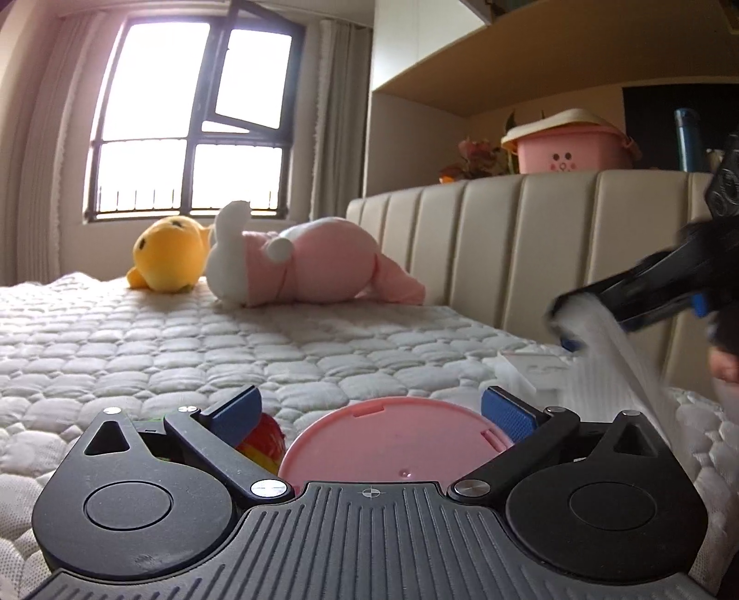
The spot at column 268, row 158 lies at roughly 2.0 m from the camera.
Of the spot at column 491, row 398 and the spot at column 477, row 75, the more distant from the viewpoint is the spot at column 477, row 75.
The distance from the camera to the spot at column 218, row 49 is 1.5 m.
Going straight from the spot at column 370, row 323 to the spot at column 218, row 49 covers 2.0 m.
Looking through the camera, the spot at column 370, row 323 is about 0.6 m away.
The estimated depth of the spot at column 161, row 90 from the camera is 1.6 m.
